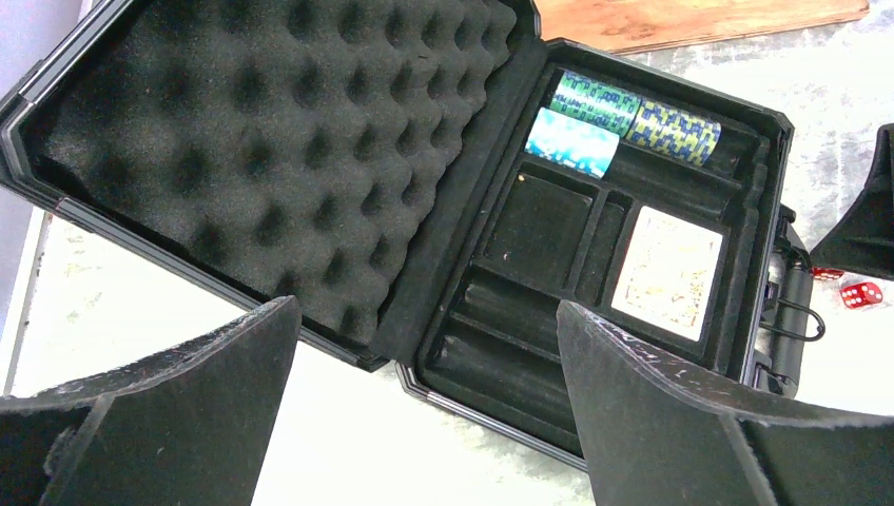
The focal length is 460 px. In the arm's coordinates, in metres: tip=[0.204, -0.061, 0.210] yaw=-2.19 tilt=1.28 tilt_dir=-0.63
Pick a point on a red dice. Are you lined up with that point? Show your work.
Red dice: pixel (861, 294)
Spot straight below the gripper: (424, 376)
Gap right in the image ~ 0.340 m
Gap up in the image ~ 0.069 m
Image right, in the arm's axes = (cos(yaw), sin(yaw)) = (cos(-2.19), sin(-2.19)) = (-0.580, -0.814)
Image up, in the arm's axes = (-sin(yaw), cos(yaw)) = (0.814, -0.580)
Move = gap right * image right + gap up * image up = 0.340 * (-0.580, -0.814) + 0.069 * (0.814, -0.580) = (-0.141, -0.317) m
Goal = tip + move = (0.204, -0.061) + (-0.141, -0.317) = (0.063, -0.378) m
Distance to move = sqrt((-0.141)**2 + (-0.317)**2) = 0.347 m
Lined up (within 0.02 m)? 0.347 >= 0.02, so no
